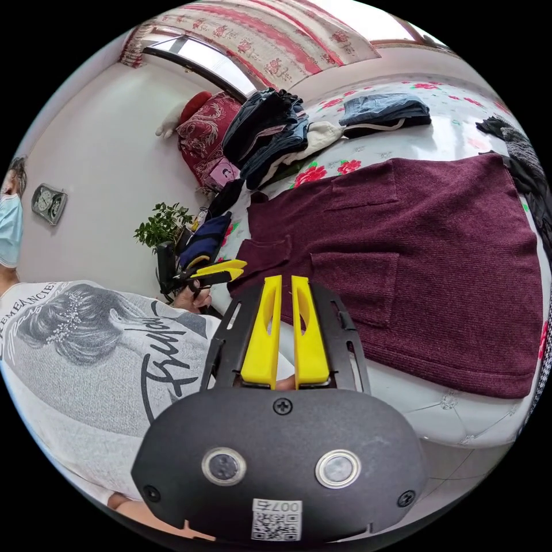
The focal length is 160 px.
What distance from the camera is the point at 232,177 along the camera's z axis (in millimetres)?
1287

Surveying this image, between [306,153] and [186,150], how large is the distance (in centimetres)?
146.2

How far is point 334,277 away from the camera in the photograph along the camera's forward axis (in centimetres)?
36.6

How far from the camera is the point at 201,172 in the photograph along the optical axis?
1360 millimetres

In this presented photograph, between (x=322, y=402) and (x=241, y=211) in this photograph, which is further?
(x=241, y=211)

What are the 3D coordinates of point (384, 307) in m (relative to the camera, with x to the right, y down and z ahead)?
(0.214, 0.050, 0.265)

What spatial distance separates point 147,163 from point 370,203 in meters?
2.044

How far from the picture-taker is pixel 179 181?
1.396 m

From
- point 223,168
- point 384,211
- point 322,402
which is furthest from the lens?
point 223,168

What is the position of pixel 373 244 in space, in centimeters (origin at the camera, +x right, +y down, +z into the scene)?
(22.2, -8.2, 31.4)

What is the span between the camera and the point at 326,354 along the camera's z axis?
0.067 meters

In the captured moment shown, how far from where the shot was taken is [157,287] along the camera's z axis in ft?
4.645

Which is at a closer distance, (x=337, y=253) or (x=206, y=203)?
(x=337, y=253)

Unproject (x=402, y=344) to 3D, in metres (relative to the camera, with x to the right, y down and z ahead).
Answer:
(0.228, 0.112, 0.220)

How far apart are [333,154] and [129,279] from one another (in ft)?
6.259

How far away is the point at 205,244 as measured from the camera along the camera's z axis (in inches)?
34.29

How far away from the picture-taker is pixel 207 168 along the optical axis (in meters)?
1.294

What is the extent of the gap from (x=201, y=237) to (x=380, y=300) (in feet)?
3.157

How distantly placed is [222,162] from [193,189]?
527mm

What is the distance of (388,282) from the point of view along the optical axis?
273mm

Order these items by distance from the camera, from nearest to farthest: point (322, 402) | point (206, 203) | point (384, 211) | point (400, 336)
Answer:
point (322, 402), point (400, 336), point (384, 211), point (206, 203)

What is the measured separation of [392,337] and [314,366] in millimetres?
275

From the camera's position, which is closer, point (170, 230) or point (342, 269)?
point (342, 269)
